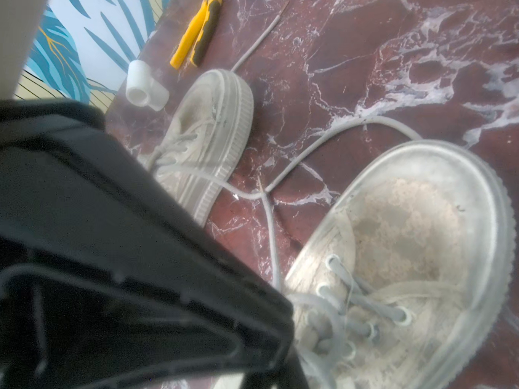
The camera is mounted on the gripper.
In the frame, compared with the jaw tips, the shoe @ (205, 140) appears higher.
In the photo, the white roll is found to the left of the gripper.
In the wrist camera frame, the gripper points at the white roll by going up.
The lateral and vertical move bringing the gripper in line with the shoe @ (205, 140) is 6.8 cm left and 2.9 cm up.
